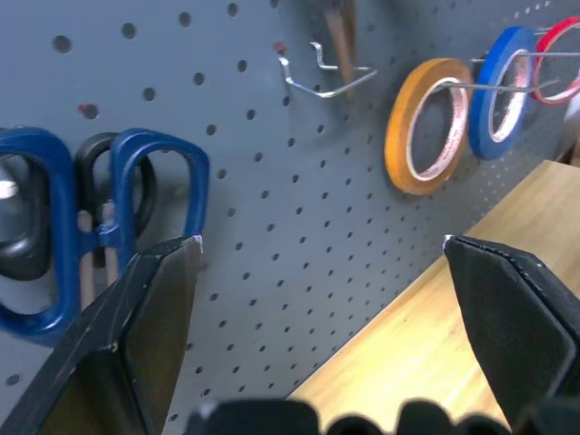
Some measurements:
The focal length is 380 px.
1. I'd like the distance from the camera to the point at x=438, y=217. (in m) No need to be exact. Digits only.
0.39
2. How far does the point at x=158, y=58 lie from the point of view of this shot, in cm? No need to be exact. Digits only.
16
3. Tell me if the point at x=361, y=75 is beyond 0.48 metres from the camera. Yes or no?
No.
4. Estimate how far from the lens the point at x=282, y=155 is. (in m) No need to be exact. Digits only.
0.22
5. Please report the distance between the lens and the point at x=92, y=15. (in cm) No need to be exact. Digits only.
14
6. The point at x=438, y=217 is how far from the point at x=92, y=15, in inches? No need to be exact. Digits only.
14
